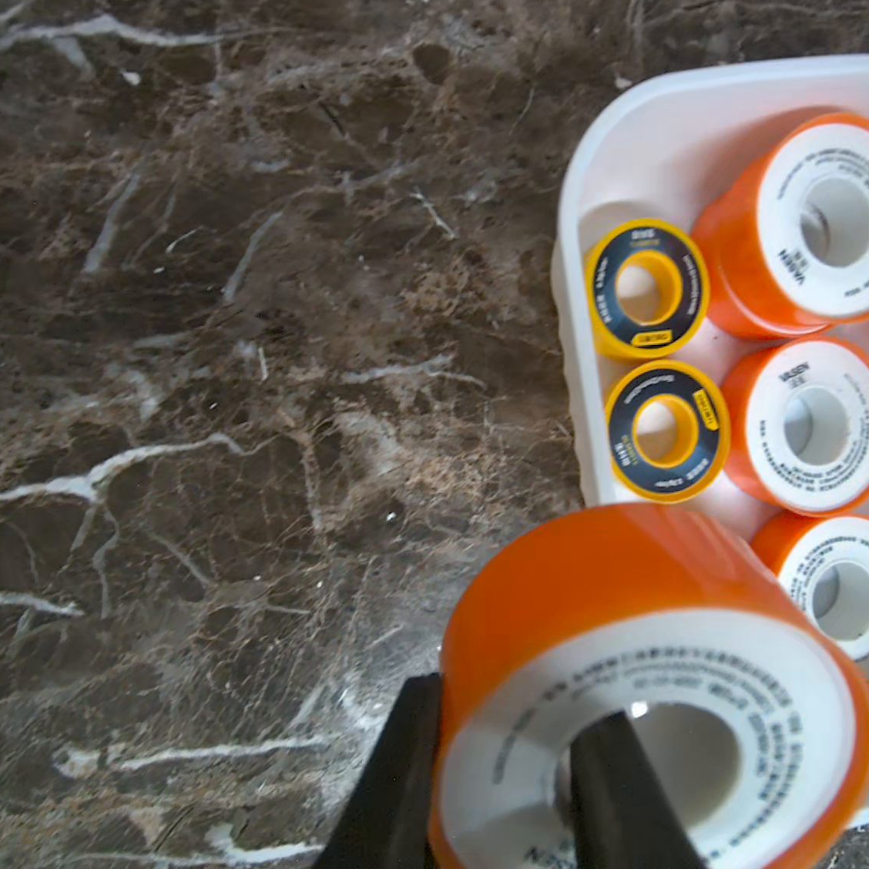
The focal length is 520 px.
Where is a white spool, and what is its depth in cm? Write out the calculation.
Position in the image: (836, 206)
Endpoints: (804, 130), (868, 311)
Span in pixels = √((868 − 804)² + (311 − 130)²) = 192 px
Physical span ≈ 6.7 cm
Depth = focal length × physical span / span in pixels = 520 × 6.7 / 192 = 18.1 cm
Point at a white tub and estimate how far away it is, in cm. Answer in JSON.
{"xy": [682, 132], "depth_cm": 19.0}
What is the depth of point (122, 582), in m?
0.208
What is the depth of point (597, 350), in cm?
22.4
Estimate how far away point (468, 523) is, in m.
0.227
